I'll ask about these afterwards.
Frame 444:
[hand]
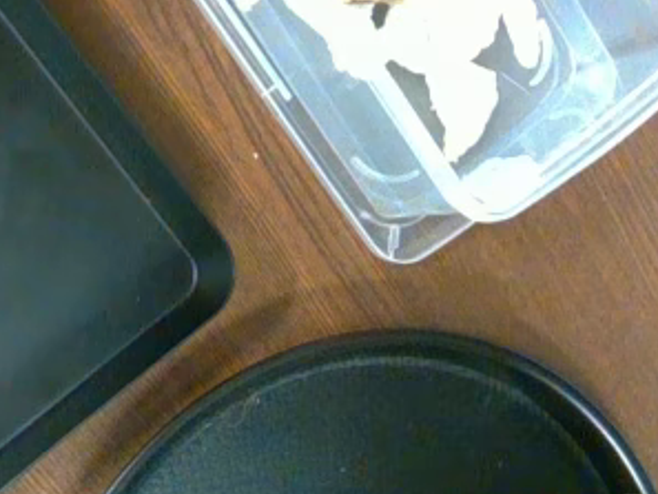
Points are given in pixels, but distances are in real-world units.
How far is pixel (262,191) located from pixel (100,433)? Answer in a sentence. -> Going straight from pixel (262,191) to pixel (100,433) covers 5.6 inches.
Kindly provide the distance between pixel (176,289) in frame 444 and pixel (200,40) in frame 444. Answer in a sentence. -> The vector from pixel (176,289) in frame 444 to pixel (200,40) in frame 444 has a length of 5.0 inches.
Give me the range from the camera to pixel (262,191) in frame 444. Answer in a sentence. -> The camera sees pixel (262,191) in frame 444 at a depth of 14.5 inches.
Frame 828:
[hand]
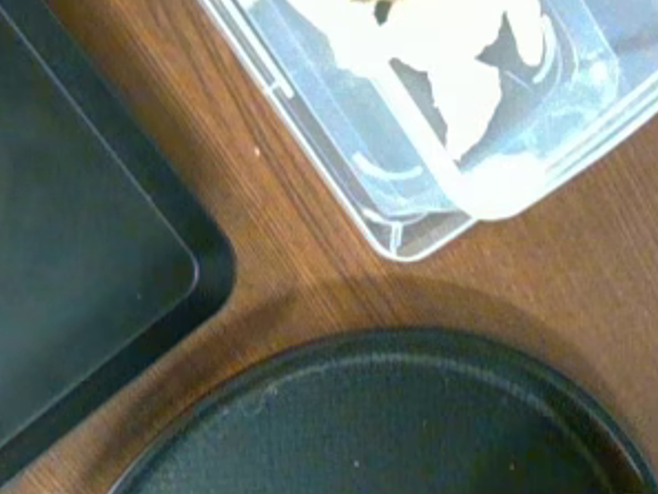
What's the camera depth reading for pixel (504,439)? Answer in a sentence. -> Pixel (504,439) sits 15.8 inches from the camera.
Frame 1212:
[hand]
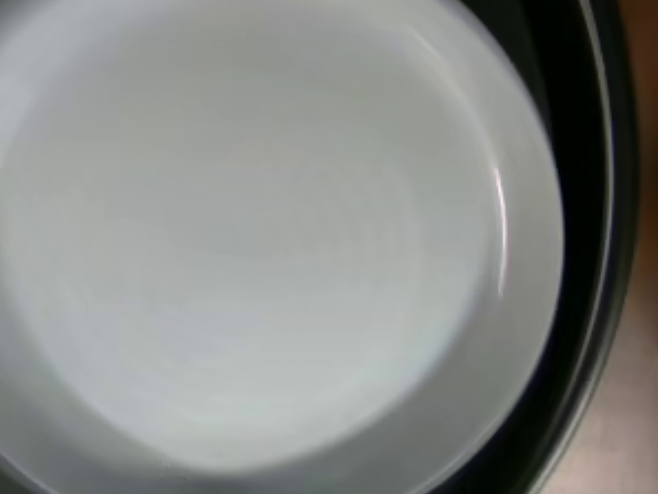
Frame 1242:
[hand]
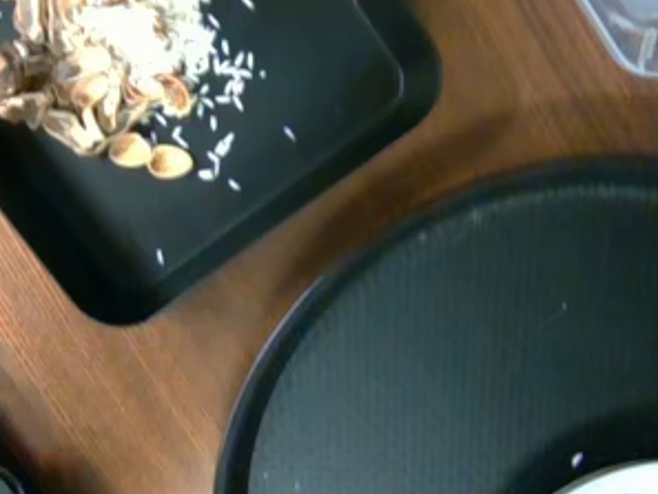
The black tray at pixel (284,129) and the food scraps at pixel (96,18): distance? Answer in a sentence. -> The Euclidean distance from the black tray at pixel (284,129) to the food scraps at pixel (96,18) measures 3.9 inches.
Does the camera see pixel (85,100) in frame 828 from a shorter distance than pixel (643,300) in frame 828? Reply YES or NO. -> YES
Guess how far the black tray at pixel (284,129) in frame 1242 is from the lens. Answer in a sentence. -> The estimated depth of the black tray at pixel (284,129) in frame 1242 from the camera is 13.2 inches.
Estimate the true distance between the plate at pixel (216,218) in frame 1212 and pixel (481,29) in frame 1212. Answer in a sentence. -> distance from the plate at pixel (216,218) in frame 1212 to pixel (481,29) in frame 1212 is roughly 3.8 inches
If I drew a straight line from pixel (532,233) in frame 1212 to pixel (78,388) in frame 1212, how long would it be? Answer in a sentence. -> Going straight from pixel (532,233) in frame 1212 to pixel (78,388) in frame 1212 covers 6.2 inches.
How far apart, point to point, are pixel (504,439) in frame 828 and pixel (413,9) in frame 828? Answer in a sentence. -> Pixel (413,9) in frame 828 lies at a distance from pixel (504,439) in frame 828 of about 9.3 inches.
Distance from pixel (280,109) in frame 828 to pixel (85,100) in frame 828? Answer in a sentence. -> Pixel (85,100) in frame 828 and pixel (280,109) in frame 828 sit about 3.8 inches from each other.
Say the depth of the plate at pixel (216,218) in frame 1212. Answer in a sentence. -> The plate at pixel (216,218) in frame 1212 appears at a camera distance of 8.8 inches.
